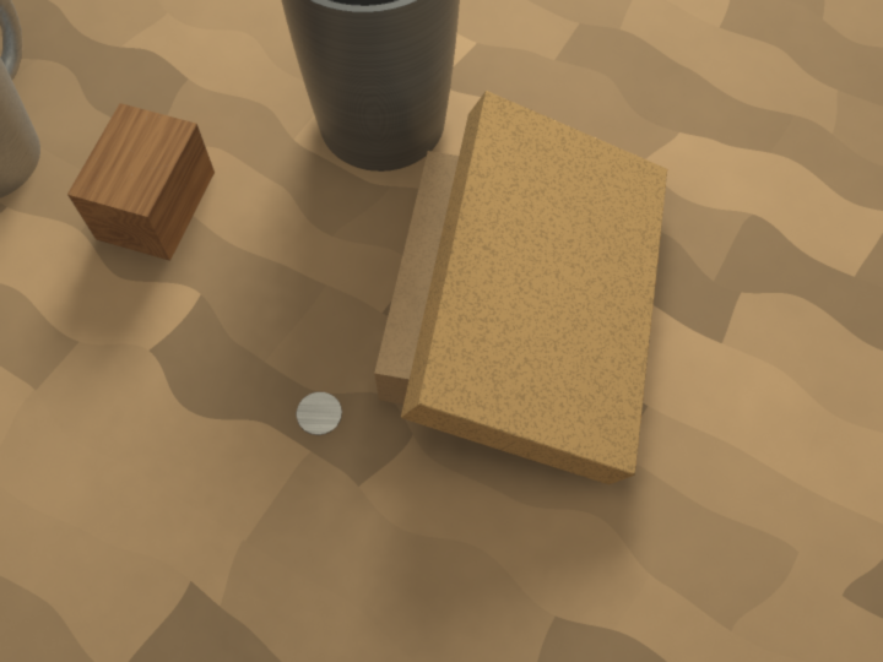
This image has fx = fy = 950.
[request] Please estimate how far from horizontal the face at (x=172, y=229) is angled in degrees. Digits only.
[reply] 90
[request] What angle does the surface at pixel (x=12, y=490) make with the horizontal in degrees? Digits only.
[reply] 0
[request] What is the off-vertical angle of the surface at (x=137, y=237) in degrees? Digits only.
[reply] 0
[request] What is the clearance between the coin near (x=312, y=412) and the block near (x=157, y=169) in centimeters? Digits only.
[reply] 10.7
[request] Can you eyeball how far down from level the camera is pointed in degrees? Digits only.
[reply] 64
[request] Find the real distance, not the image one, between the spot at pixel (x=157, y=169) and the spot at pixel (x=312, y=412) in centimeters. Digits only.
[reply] 14.2
